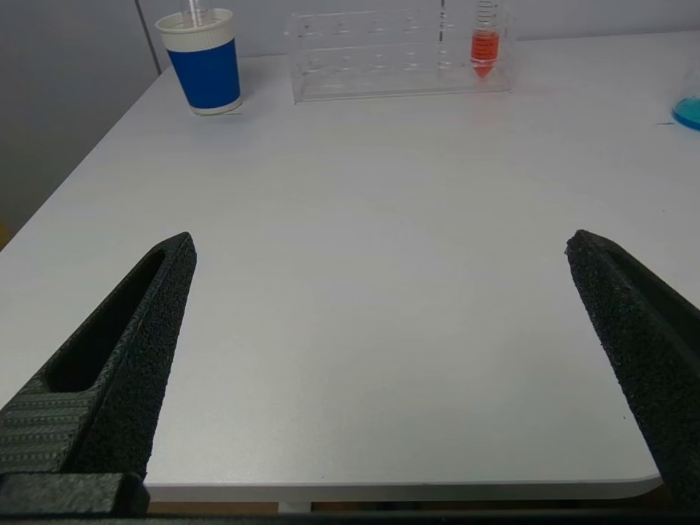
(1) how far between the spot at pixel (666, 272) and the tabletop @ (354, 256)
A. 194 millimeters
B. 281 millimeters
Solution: A
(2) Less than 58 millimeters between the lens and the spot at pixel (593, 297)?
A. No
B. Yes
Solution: A
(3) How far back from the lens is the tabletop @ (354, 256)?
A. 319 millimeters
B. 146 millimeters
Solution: A
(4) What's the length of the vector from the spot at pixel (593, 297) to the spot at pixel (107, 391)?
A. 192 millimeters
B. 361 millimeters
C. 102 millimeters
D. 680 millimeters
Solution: C
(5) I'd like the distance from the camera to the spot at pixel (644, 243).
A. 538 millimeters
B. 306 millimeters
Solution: B
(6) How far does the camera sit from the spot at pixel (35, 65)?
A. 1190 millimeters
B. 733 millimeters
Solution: B
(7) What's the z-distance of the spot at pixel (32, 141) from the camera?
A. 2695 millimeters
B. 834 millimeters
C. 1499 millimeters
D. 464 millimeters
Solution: B
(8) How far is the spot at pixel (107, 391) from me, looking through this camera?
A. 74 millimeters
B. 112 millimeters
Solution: A
